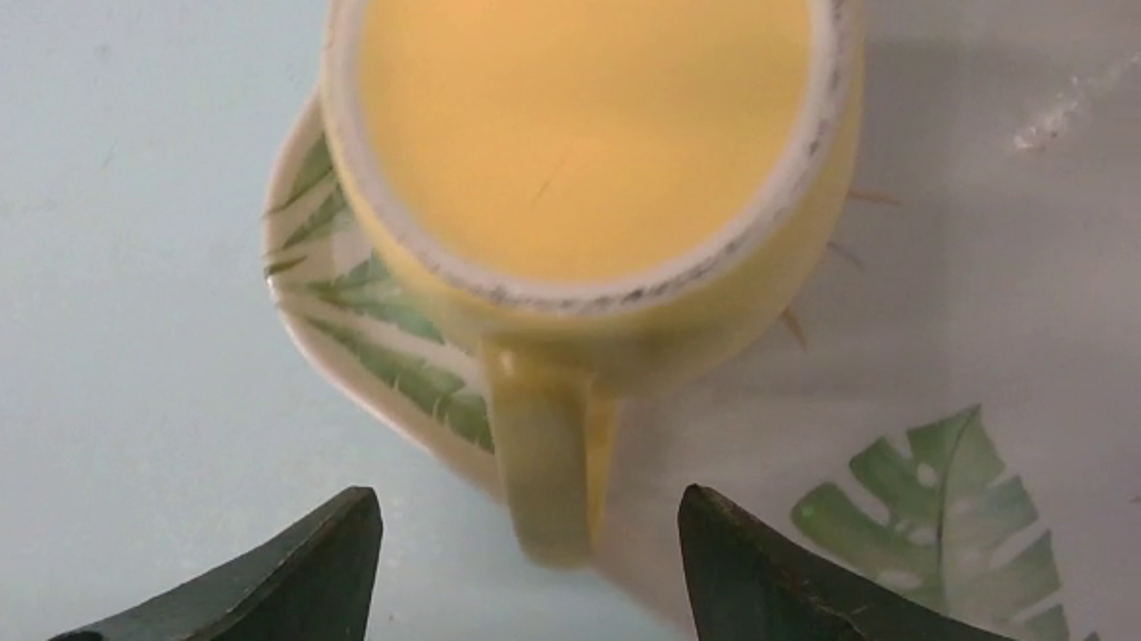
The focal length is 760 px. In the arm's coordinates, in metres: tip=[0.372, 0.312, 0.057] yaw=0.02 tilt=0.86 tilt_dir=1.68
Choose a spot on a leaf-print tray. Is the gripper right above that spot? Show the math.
Leaf-print tray: pixel (930, 424)
Going straight down, the gripper lands at: (527, 503)
Offset right in the picture ≈ 0.090 m
Offset up in the picture ≈ 0.014 m
Picture right, in the arm's axes = (cos(yaw), sin(yaw)) = (cos(0.02), sin(0.02)) = (1.000, 0.020)
Picture up, in the arm's axes = (-sin(yaw), cos(yaw)) = (-0.020, 1.000)
Move = offset right × picture right + offset up × picture up = 0.090 × (1.000, 0.020) + 0.014 × (-0.020, 1.000) = (0.090, 0.016) m
Goal = tip + move = (0.372, 0.312) + (0.090, 0.016) = (0.462, 0.328) m
Distance to move = √(0.090² + 0.016²) = 0.091 m
Lined up (within 0.02 m)? 0.091 ≥ 0.02, so no
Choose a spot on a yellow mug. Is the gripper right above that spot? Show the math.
Yellow mug: pixel (560, 347)
Going straight down, the gripper lands at: (527, 503)
Offset right in the picture ≈ 0.011 m
Offset up in the picture ≈ 0.027 m
Picture right, in the arm's axes = (cos(yaw), sin(yaw)) = (cos(0.02), sin(0.02)) = (1.000, 0.020)
Picture up, in the arm's axes = (-sin(yaw), cos(yaw)) = (-0.020, 1.000)
Move = offset right × picture right + offset up × picture up = 0.011 × (1.000, 0.020) + 0.027 × (-0.020, 1.000) = (0.010, 0.027) m
Goal = tip + move = (0.372, 0.312) + (0.010, 0.027) = (0.382, 0.339) m
Distance to move = √(0.010² + 0.027²) = 0.029 m
Lined up (within 0.02 m)? 0.029 ≥ 0.02, so no
